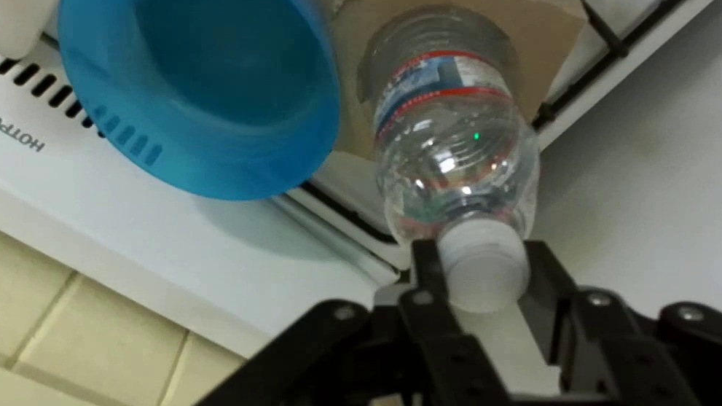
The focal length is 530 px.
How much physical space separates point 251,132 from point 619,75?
0.853ft

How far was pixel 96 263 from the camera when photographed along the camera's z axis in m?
0.343

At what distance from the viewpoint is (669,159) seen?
0.378 metres

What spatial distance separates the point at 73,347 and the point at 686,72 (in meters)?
0.458

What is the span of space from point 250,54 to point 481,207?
6.45 inches

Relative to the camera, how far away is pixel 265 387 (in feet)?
0.312

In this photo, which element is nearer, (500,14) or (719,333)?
(719,333)

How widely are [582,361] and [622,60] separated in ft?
1.040

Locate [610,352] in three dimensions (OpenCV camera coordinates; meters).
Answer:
(0.046, 0.028, 0.097)

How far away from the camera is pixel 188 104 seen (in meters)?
0.292

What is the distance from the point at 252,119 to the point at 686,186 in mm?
290

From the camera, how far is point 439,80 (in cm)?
19.8

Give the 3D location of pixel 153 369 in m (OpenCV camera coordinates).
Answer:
(-0.132, 0.106, 0.342)

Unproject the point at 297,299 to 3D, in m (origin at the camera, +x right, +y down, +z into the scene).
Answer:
(-0.047, 0.072, 0.401)

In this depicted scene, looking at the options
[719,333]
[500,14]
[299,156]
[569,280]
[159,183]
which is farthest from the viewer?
[159,183]

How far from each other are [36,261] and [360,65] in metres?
0.246

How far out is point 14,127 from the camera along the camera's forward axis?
0.332 m

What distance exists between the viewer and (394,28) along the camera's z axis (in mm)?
235

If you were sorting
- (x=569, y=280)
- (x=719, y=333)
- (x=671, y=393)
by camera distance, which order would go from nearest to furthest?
(x=671, y=393)
(x=719, y=333)
(x=569, y=280)

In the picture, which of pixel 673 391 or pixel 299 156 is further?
pixel 299 156

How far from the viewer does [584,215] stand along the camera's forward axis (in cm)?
42.1

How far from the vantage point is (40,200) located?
32.3cm
